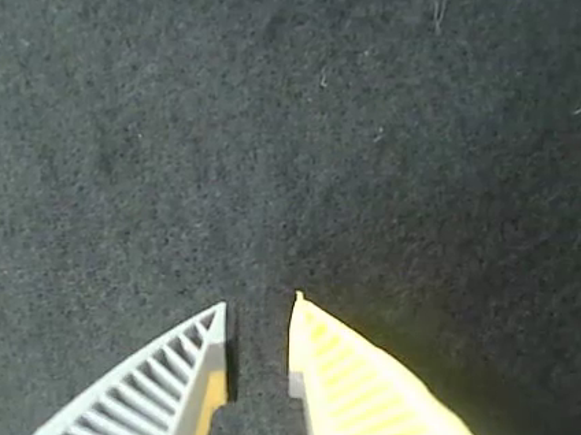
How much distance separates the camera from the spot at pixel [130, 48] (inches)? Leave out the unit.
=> 5.8
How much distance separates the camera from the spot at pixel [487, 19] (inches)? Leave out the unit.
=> 5.0
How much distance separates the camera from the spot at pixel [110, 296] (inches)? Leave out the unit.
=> 5.9
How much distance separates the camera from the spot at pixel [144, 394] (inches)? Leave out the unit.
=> 3.9
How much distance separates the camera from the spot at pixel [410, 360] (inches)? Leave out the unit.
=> 5.1
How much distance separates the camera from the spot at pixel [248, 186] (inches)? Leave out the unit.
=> 5.5
